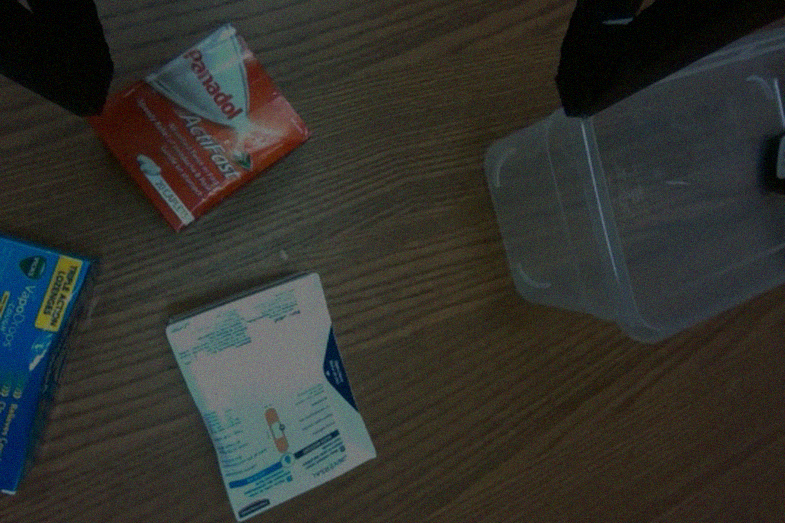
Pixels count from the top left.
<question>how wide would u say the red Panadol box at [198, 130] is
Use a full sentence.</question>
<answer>Measured across, the red Panadol box at [198, 130] comes to 8.5 cm.</answer>
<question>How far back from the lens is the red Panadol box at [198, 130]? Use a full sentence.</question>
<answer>From the look of it, the red Panadol box at [198, 130] is 23.3 cm from the camera.</answer>
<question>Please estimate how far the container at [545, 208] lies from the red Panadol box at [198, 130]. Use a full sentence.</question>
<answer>The container at [545, 208] and the red Panadol box at [198, 130] sit about 18.5 cm from each other.</answer>
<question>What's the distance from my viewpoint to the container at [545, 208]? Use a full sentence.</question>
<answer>From the viewpoint of this photo, the container at [545, 208] is 25.2 cm away.</answer>
